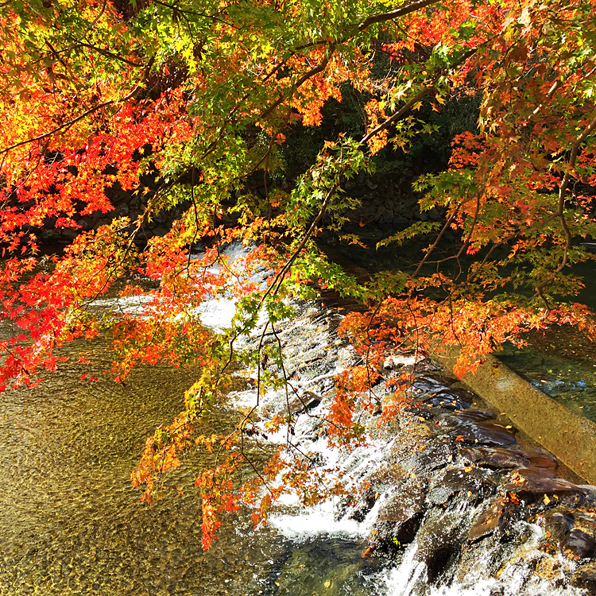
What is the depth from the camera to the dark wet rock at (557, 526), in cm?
387.9
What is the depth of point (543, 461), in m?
4.887
